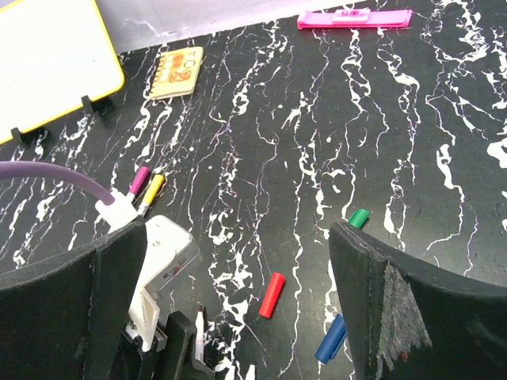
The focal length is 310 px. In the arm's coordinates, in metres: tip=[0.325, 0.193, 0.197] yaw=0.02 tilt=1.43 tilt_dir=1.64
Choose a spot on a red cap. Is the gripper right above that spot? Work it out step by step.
Red cap: pixel (275, 286)
Where the gripper would land: (308, 300)
Gap right in the picture ≈ -0.029 m
Gap up in the picture ≈ 0.013 m
Picture right, in the arm's axes = (cos(yaw), sin(yaw)) = (cos(0.02), sin(0.02)) = (1.000, 0.020)
Picture up, in the arm's axes = (-sin(yaw), cos(yaw)) = (-0.020, 1.000)
Move = gap right × picture right + gap up × picture up = -0.029 × (1.000, 0.020) + 0.013 × (-0.020, 1.000) = (-0.029, 0.012) m
Target = tip + move = (0.325, 0.193) + (-0.029, 0.012) = (0.296, 0.205) m
Distance to move = √((-0.029)² + 0.012²) = 0.031 m
Lined up (within 0.02 m)? 0.031 ≥ 0.02, so no
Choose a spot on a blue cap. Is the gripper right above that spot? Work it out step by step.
Blue cap: pixel (333, 340)
Where the gripper would land: (308, 300)
Gap right in the picture ≈ 0.020 m
Gap up in the picture ≈ -0.036 m
Picture right, in the arm's axes = (cos(yaw), sin(yaw)) = (cos(0.02), sin(0.02)) = (1.000, 0.020)
Picture up, in the arm's axes = (-sin(yaw), cos(yaw)) = (-0.020, 1.000)
Move = gap right × picture right + gap up × picture up = 0.020 × (1.000, 0.020) + (-0.036) × (-0.020, 1.000) = (0.021, -0.036) m
Target = tip + move = (0.325, 0.193) + (0.021, -0.036) = (0.346, 0.157) m
Distance to move = √(0.021² + (-0.036)²) = 0.042 m
Lined up (within 0.02 m)? 0.042 ≥ 0.02, so no
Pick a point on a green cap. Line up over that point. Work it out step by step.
Green cap: pixel (360, 217)
Where the gripper would land: (308, 300)
Gap right in the picture ≈ 0.061 m
Gap up in the picture ≈ 0.072 m
Picture right, in the arm's axes = (cos(yaw), sin(yaw)) = (cos(0.02), sin(0.02)) = (1.000, 0.020)
Picture up, in the arm's axes = (-sin(yaw), cos(yaw)) = (-0.020, 1.000)
Move = gap right × picture right + gap up × picture up = 0.061 × (1.000, 0.020) + 0.072 × (-0.020, 1.000) = (0.060, 0.073) m
Target = tip + move = (0.325, 0.193) + (0.060, 0.073) = (0.385, 0.266) m
Distance to move = √(0.060² + 0.073²) = 0.094 m
Lined up before the move (within 0.02 m)? 0.094 ≥ 0.02, so no
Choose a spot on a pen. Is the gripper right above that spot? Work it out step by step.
Pen: pixel (157, 181)
Where the gripper would land: (308, 300)
Gap right in the picture ≈ -0.183 m
Gap up in the picture ≈ 0.166 m
Picture right, in the arm's axes = (cos(yaw), sin(yaw)) = (cos(0.02), sin(0.02)) = (1.000, 0.020)
Picture up, in the arm's axes = (-sin(yaw), cos(yaw)) = (-0.020, 1.000)
Move = gap right × picture right + gap up × picture up = -0.183 × (1.000, 0.020) + 0.166 × (-0.020, 1.000) = (-0.186, 0.162) m
Target = tip + move = (0.325, 0.193) + (-0.186, 0.162) = (0.139, 0.355) m
Distance to move = √((-0.186)² + 0.162²) = 0.247 m
Lined up (within 0.02 m)? 0.247 ≥ 0.02, so no
